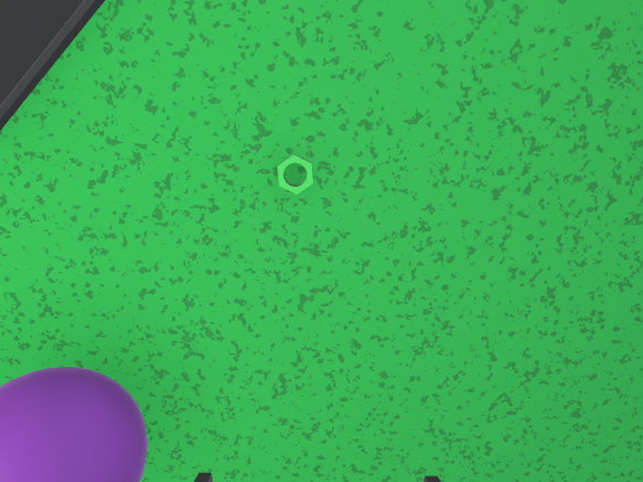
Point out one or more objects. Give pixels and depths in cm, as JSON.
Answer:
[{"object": "nut", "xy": [286, 183], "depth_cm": 16.4}, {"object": "ball", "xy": [49, 449], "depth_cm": 13.3}]

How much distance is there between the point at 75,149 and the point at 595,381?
0.791 feet

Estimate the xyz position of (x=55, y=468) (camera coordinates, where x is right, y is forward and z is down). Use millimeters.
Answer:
(-83, 132, 71)

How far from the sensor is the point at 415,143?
16.9cm

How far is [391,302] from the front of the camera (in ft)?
0.60

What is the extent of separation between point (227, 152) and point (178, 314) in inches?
2.82

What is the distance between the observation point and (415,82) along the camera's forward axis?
6.42 inches

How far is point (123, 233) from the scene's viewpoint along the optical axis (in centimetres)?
17.3

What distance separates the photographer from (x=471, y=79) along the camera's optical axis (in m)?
0.16

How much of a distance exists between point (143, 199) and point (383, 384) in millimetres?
129

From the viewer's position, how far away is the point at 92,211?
170 mm

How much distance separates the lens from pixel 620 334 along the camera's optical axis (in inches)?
7.55

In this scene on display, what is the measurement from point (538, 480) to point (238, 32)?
23.9 cm

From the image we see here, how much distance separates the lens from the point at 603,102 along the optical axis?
168 mm

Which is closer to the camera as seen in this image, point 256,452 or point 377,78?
point 377,78

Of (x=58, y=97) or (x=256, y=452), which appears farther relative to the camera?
(x=256, y=452)

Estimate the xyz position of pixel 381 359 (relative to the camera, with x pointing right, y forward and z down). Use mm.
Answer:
(27, 190, 52)
